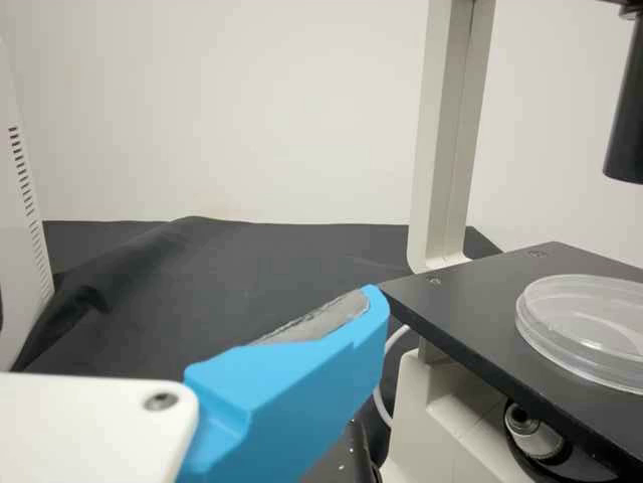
> Distance from camera to the spot at <89, 230> minus distance to the spot at <463, 436>: what is it? I need it in millimeters. Tell me briefly.
Depth difference is 674mm.
> Which has the larger distance to the camera, the spot at <59, 234> or the spot at <145, 236>? Tell me briefly.
I'd go with the spot at <59, 234>.
> Length of the straight line joining the spot at <463, 436> and the spot at <145, 236>? I need it in millimeters. Tell me briefly.
Roughly 641mm.
